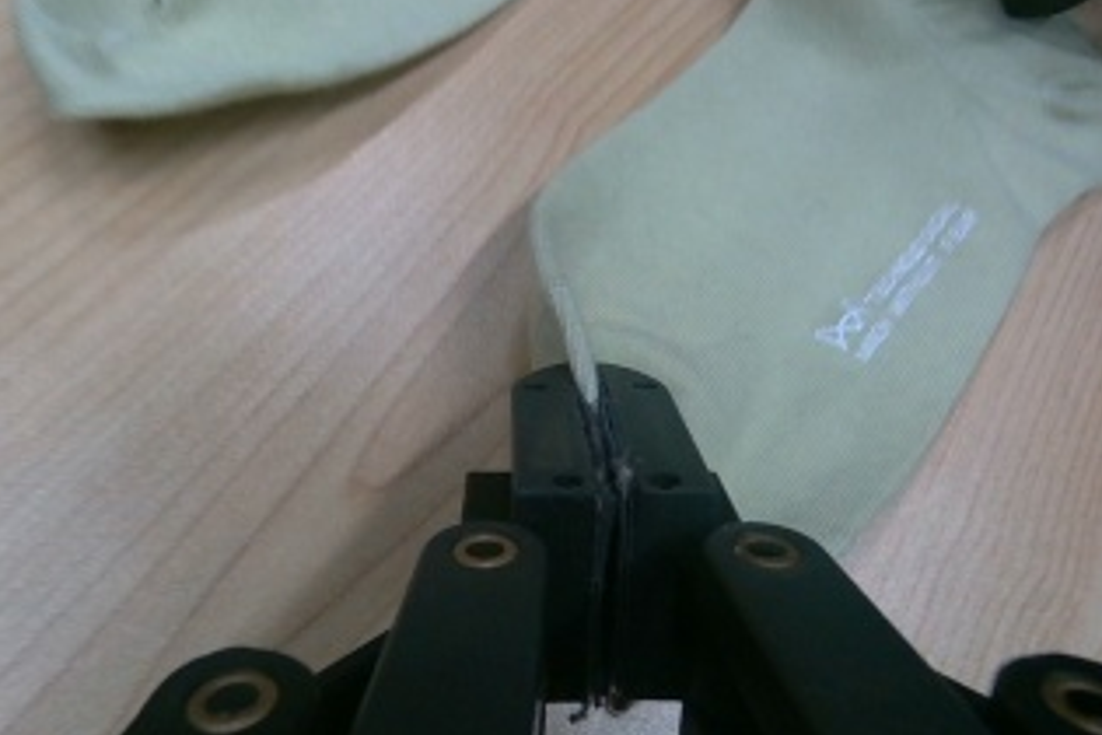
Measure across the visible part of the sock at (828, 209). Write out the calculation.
Physical size ≈ 7.6 cm
Opposite edges: (670, 89), (991, 332)
Size in the image = √((991 - 670)² + (332 - 89)²) = 403 px
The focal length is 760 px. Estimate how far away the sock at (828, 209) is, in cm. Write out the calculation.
Distance from the camera = focal length × physical size / size in the image = 760 × 7.6 / 403 = 14.3 cm
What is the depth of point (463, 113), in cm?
14.2
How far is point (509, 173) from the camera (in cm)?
13.8
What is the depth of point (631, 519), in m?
0.077
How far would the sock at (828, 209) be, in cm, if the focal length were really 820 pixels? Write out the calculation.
Distance from the camera = focal length × physical size / size in the image = 820 × 7.6 / 403 = 15.5 cm
